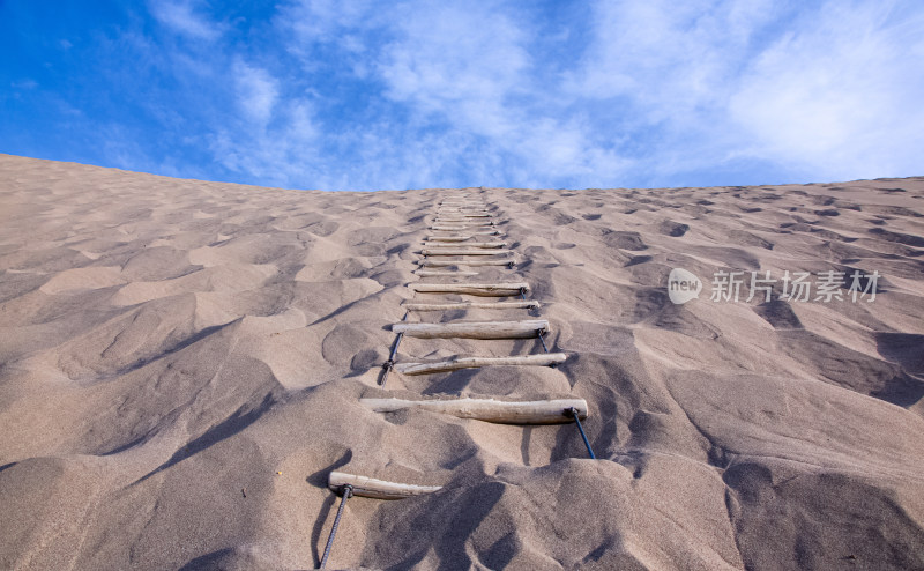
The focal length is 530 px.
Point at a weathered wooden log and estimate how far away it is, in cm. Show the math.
Pixel: (491, 408)
Endpoints: (359, 401), (586, 413)
Size in the image = √((586 - 359)² + (413 - 401)²) = 227 px
Real size ≈ 77.0 cm
Depth = focal length · real size / size in the image = 530 · 77.0 / 227 = 179.8 cm
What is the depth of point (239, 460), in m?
1.56
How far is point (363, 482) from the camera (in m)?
1.50
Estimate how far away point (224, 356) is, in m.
2.10
